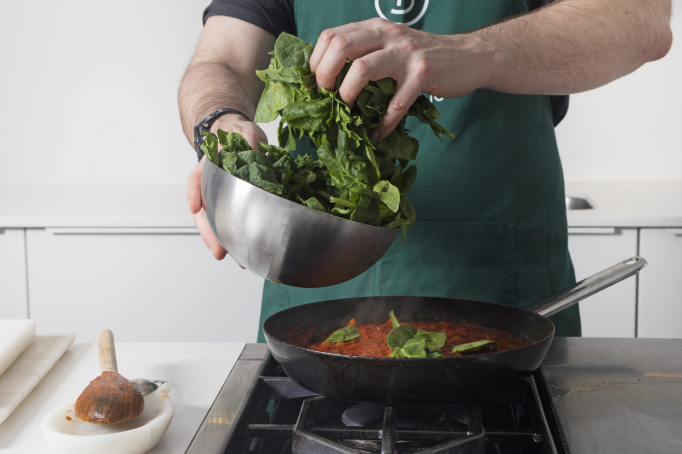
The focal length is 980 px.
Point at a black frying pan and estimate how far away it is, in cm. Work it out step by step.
Pixel: (424, 369)
Edges: (279, 364), (645, 263)
Span in the image = √((645 − 279)² + (364 − 263)²) = 380 px
Actual span ≈ 38.7 cm
Distance from the camera = focal length × actual span ÷ span in the image = 980 × 38.7 ÷ 380 = 99.8 cm
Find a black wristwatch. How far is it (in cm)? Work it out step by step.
Pixel: (207, 126)
Edges: (194, 142), (232, 108)
Span in the image = √((232 − 194)² + (142 − 108)²) = 51 px
Actual span ≈ 6.9 cm
Distance from the camera = focal length × actual span ÷ span in the image = 980 × 6.9 ÷ 51 = 132.6 cm
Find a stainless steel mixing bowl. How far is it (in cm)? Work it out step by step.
Pixel: (287, 235)
Edges: (204, 204), (371, 265)
Span in the image = √((371 − 204)² + (265 − 204)²) = 178 px
Actual span ≈ 18.9 cm
Distance from the camera = focal length × actual span ÷ span in the image = 980 × 18.9 ÷ 178 = 104.1 cm
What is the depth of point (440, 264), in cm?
146.0
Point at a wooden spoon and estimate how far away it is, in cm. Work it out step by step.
Pixel: (108, 391)
Edges: (108, 330), (109, 423)
Span in the image = √((109 − 108)² + (423 − 330)²) = 93 px
Actual span ≈ 9.4 cm
Distance from the camera = focal length × actual span ÷ span in the image = 980 × 9.4 ÷ 93 = 99.1 cm
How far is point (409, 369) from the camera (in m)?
0.960
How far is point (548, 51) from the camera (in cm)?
123.4
